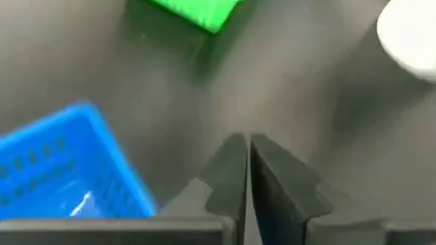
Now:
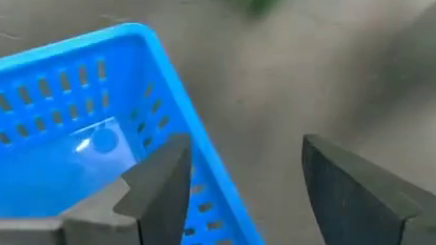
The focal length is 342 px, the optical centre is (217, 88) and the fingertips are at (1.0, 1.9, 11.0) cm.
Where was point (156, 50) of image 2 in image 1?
[97, 126]
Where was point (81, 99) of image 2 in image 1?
[48, 167]
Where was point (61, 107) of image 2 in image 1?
[33, 175]
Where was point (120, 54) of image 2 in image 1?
[71, 130]
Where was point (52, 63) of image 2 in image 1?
[18, 145]
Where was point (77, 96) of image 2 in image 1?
[44, 165]
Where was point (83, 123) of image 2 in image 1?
[55, 185]
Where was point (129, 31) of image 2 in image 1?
[74, 113]
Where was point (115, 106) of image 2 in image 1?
[78, 169]
